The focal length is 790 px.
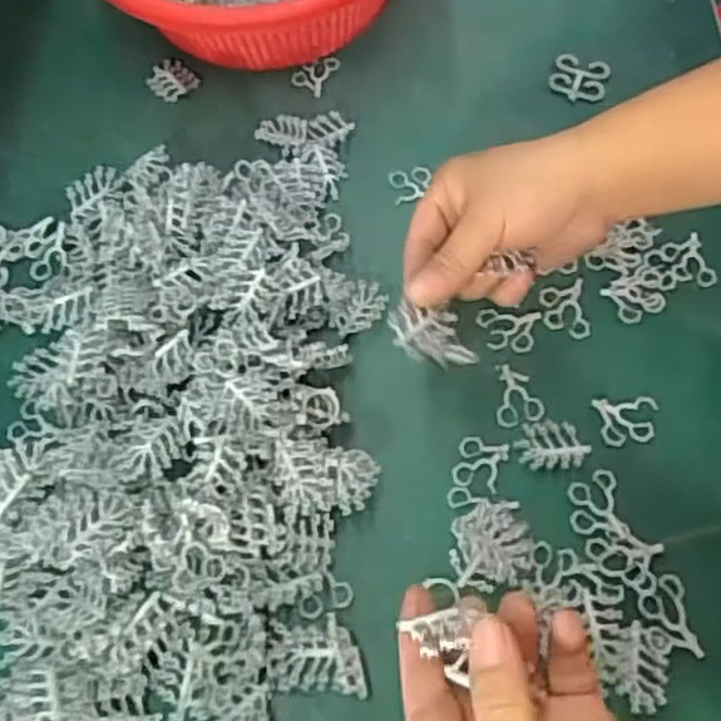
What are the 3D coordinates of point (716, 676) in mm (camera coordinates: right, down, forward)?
(163, 142, 377)

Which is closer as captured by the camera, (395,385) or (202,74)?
(395,385)

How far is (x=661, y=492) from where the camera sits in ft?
1.335

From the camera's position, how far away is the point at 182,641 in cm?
39.7

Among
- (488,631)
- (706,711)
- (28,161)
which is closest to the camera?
(488,631)

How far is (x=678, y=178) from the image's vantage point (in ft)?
1.137

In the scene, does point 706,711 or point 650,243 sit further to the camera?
point 650,243

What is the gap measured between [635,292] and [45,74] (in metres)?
0.419

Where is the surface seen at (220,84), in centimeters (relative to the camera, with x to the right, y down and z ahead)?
(-9.7, -19.0, 53.1)

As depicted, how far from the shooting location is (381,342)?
448 millimetres

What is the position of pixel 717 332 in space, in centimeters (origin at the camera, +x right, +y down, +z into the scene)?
(19.8, -1.6, 43.1)

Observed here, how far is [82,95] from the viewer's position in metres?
0.535

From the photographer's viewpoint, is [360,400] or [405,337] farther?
[360,400]

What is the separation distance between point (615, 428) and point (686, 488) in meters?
0.045

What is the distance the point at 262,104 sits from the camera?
52.0cm

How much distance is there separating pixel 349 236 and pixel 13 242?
0.672 ft

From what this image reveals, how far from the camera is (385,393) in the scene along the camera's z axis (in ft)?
1.442

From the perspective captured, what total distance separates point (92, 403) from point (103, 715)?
0.145 m

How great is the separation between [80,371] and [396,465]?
16.9 cm

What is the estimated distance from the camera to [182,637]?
0.397 metres

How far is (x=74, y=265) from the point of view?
0.479 m

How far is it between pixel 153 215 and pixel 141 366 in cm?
8.7

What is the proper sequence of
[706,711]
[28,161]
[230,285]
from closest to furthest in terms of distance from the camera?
[706,711], [230,285], [28,161]
